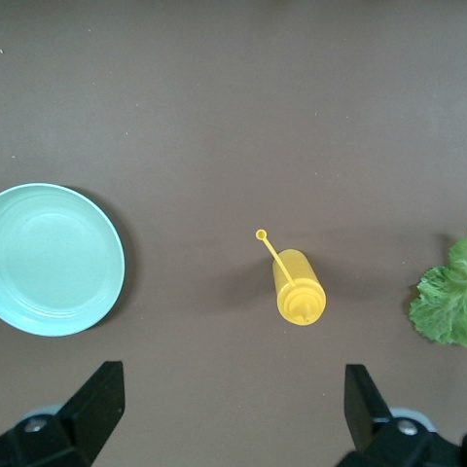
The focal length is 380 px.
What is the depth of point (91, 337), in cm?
51.6
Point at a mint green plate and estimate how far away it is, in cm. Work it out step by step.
Pixel: (45, 257)
Edge pixels: (45, 184), (45, 335)
Apparent span = 335 - 184 = 151 px
True span ≈ 19.8 cm
Depth = focal length × true span / apparent span = 380 × 19.8 / 151 = 49.8 cm
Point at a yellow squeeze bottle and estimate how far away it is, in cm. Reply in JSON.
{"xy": [301, 292], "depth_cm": 35.4}
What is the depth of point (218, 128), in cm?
47.2
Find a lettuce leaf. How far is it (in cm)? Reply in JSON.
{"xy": [456, 299], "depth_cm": 48.9}
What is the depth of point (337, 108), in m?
0.470
